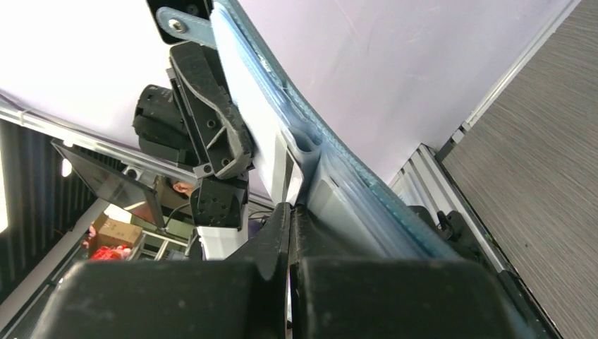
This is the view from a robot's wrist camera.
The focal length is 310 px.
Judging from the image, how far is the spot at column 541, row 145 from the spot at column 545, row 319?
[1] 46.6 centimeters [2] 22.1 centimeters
2
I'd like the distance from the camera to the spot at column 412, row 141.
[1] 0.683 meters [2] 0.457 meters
1
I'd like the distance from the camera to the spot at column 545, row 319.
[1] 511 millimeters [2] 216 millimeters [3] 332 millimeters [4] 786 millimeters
3
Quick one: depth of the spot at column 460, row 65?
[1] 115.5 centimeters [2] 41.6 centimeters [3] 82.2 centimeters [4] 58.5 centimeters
4
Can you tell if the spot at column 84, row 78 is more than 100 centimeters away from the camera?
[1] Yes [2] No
2
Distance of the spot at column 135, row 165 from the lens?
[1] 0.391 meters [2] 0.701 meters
2
